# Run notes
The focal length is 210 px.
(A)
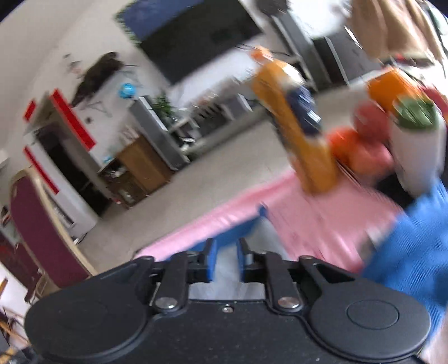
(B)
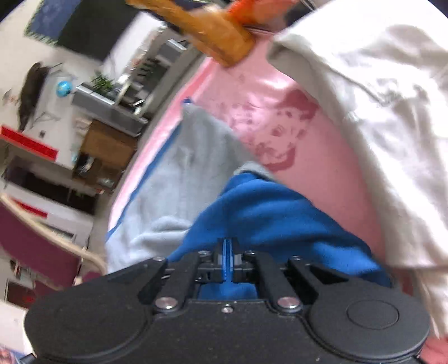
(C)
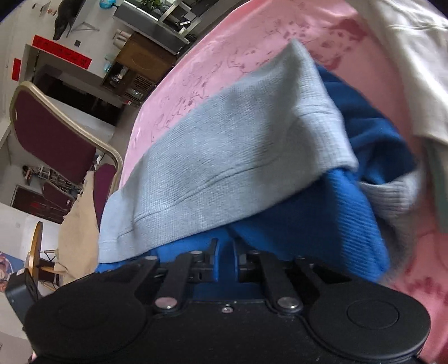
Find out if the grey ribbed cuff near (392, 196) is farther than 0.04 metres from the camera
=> yes
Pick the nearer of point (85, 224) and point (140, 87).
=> point (85, 224)
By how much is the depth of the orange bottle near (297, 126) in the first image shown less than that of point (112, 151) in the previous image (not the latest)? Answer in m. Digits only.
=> 1.73
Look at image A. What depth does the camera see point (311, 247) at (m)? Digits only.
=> 0.31
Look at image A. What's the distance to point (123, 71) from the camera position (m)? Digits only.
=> 1.72
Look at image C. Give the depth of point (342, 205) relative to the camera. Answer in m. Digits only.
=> 0.09
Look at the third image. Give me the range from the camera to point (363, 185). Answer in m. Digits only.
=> 0.09
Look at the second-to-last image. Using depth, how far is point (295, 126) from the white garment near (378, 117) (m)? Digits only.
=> 0.11
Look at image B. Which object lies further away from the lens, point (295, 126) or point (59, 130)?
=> point (59, 130)
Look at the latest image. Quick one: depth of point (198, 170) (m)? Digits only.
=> 0.20
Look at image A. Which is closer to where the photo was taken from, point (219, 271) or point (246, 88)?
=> point (219, 271)
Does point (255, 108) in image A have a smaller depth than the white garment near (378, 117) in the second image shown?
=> no
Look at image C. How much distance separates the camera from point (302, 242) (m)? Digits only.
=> 0.12
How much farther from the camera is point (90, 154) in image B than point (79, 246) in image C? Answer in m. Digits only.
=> 1.53
